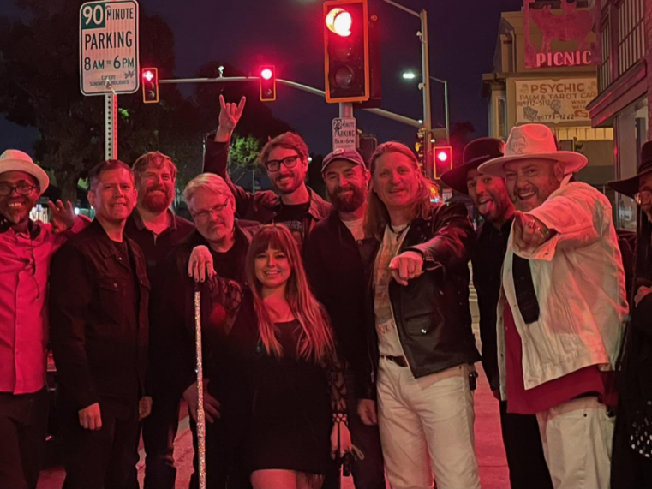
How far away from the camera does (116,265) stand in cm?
422

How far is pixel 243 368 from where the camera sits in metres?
4.11

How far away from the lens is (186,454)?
6214 millimetres

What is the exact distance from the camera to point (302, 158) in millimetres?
5396

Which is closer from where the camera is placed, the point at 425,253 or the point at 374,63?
the point at 425,253

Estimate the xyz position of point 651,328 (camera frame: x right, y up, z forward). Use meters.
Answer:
(1.40, -0.36, 3.16)

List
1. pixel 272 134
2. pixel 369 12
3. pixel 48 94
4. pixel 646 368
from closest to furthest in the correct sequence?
pixel 646 368
pixel 369 12
pixel 48 94
pixel 272 134

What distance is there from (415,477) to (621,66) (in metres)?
12.3

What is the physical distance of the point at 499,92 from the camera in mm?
34161

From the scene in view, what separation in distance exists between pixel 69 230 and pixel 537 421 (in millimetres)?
3034

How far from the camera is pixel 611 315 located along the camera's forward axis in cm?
350

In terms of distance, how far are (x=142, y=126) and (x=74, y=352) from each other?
33.0m

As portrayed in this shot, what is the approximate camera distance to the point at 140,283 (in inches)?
171

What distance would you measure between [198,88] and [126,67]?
4696 cm

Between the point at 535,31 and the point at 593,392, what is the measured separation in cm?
2796

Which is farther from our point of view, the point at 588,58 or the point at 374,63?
the point at 588,58

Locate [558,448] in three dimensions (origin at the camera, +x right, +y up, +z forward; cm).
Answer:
(112, -99, 354)

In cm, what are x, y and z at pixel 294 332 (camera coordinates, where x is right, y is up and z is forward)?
(-18, -50, 402)

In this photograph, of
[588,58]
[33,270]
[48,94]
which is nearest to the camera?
[33,270]

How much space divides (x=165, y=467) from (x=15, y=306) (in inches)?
58.9

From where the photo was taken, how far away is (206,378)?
439cm

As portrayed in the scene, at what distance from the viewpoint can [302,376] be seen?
13.1ft
